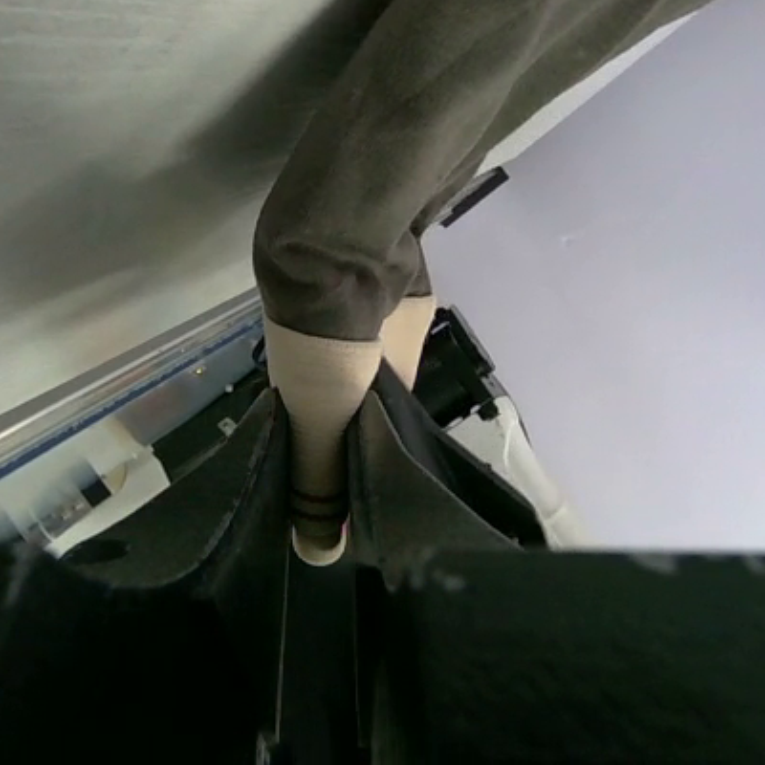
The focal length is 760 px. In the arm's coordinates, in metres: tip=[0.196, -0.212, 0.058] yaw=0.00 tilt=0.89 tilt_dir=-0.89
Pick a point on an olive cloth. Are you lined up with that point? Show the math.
Olive cloth: pixel (509, 77)
Spot straight below the gripper: (177, 205)
Offset right in the picture ≈ 0.057 m
Offset up in the picture ≈ 0.029 m
Picture right, in the arm's axes = (cos(yaw), sin(yaw)) = (cos(0.00), sin(0.00)) = (1.000, 0.000)
Picture up, in the arm's axes = (-sin(yaw), cos(yaw)) = (0.000, 1.000)
Move = offset right × picture right + offset up × picture up = 0.057 × (1.000, 0.000) + 0.029 × (0.000, 1.000) = (0.057, 0.029) m
Goal = tip + move = (0.196, -0.212) + (0.057, 0.029) = (0.253, -0.183) m
Distance to move = √(0.057² + 0.029²) = 0.064 m
Lined up (within 0.02 m)? 0.064 ≥ 0.02, so no
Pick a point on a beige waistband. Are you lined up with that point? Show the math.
Beige waistband: pixel (318, 421)
Spot straight below the gripper: (177, 205)
Offset right in the picture ≈ -0.002 m
Offset up in the picture ≈ 0.018 m (measured in the arm's xy plane; from this camera angle, the point appears below the landing spot)
Picture right, in the arm's axes = (cos(yaw), sin(yaw)) = (cos(0.00), sin(0.00)) = (1.000, 0.000)
Picture up, in the arm's axes = (-sin(yaw), cos(yaw)) = (0.000, 1.000)
Move = offset right × picture right + offset up × picture up = -0.002 × (1.000, 0.000) + 0.018 × (0.000, 1.000) = (-0.002, 0.018) m
Goal = tip + move = (0.196, -0.212) + (-0.002, 0.018) = (0.194, -0.194) m
Distance to move = √((-0.002)² + 0.018²) = 0.018 m
Lined up (within 0.02 m)? 0.018 < 0.02, so yes
